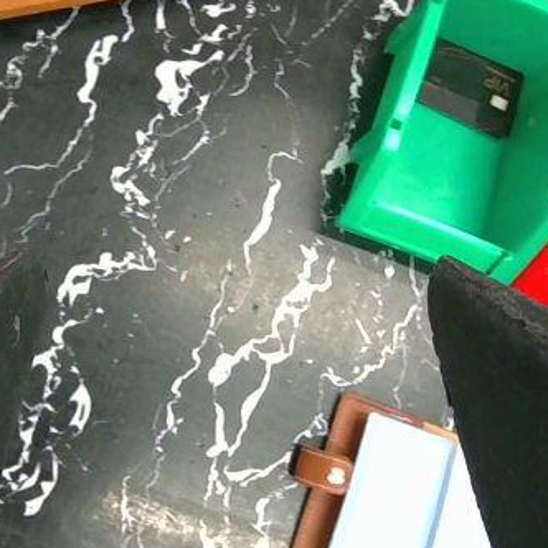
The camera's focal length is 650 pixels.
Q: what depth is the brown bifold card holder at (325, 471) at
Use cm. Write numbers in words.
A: Thirty-eight centimetres
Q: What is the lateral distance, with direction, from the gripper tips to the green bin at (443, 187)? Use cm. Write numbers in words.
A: Right: fourteen centimetres
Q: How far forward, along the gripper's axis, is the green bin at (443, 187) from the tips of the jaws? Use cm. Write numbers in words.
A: Twenty-one centimetres
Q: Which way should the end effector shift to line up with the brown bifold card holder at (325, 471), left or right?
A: Right
